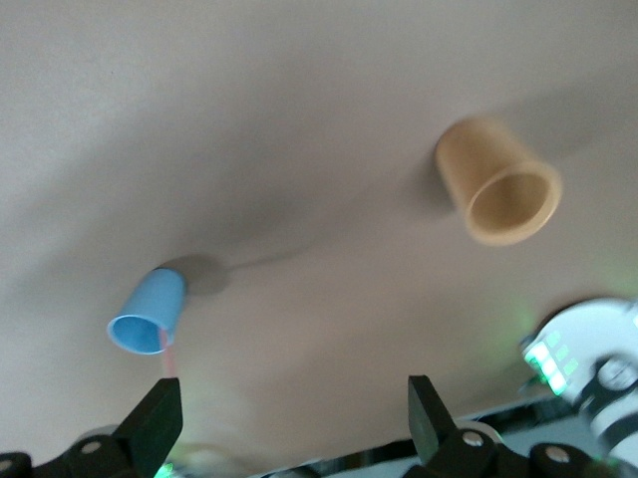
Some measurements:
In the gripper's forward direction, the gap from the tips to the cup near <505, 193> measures 10 inches.
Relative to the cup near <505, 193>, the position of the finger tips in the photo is lower.
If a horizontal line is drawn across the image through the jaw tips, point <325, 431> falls below it.
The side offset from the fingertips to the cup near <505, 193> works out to 8 inches right.
